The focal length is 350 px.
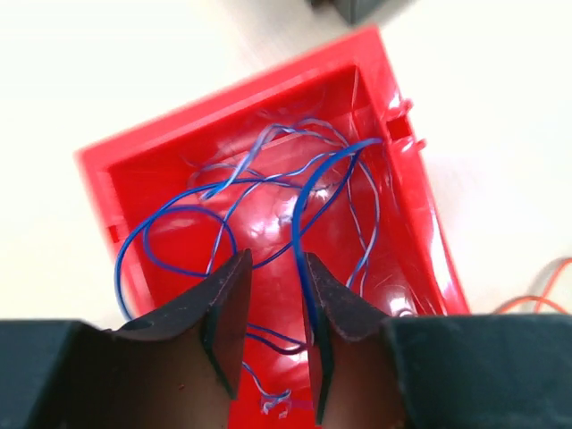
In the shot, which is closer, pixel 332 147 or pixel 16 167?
pixel 332 147

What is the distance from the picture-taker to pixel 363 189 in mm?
191

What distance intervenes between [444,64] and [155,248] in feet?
0.57

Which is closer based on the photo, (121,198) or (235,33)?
(121,198)

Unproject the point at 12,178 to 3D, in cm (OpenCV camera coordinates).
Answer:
(-18.4, -2.8, 23.1)

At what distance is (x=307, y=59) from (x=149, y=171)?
0.09 meters

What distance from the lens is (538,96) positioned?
0.18 m

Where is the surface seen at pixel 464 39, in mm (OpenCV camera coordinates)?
(92, -94, 181)

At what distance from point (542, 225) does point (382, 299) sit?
9.3 centimetres

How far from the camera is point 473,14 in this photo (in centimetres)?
17.9

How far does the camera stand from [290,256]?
202mm

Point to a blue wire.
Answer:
(297, 215)

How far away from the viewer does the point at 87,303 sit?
9.08 inches

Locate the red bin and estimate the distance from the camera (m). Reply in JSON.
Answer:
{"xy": [224, 95], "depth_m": 0.125}

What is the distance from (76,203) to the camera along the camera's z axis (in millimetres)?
225

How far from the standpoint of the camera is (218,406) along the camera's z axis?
9.0 cm

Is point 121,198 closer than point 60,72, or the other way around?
point 121,198

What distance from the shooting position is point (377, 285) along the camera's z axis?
19.3cm

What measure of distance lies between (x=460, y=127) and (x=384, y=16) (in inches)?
2.84
